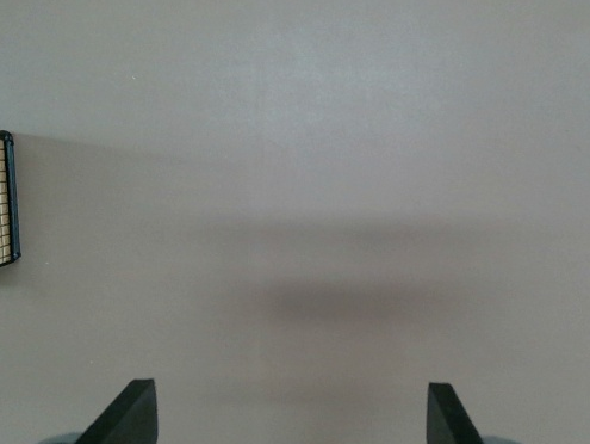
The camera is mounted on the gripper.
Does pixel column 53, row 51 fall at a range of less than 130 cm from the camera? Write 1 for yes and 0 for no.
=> 1
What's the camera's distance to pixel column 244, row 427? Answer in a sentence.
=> The range from the camera to pixel column 244, row 427 is 61.1 cm.
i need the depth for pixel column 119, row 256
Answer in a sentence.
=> From where the picture was taken, pixel column 119, row 256 is about 58.7 cm away.
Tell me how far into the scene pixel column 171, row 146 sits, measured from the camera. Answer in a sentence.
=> The distance from the camera to pixel column 171, row 146 is 55.9 cm.
